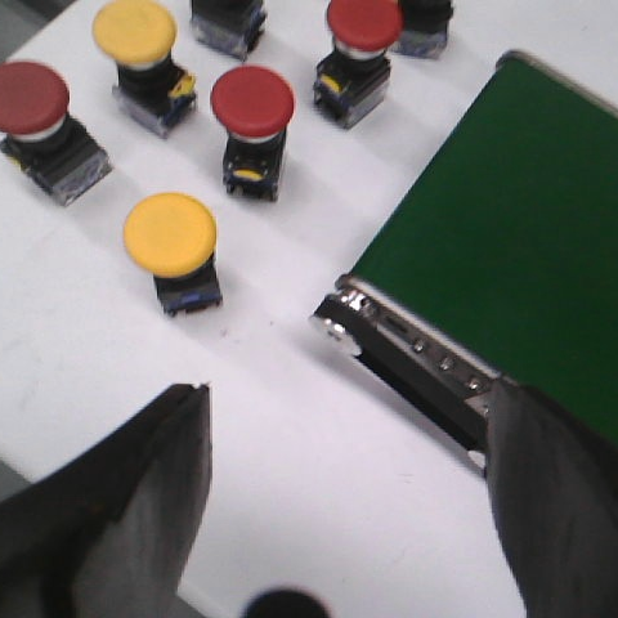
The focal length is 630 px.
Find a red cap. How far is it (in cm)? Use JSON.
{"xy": [366, 25], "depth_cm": 31.3}
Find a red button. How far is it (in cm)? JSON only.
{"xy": [22, 97], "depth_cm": 27.7}
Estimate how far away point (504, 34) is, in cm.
41.4
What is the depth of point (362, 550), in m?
0.305
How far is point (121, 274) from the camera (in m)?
0.333
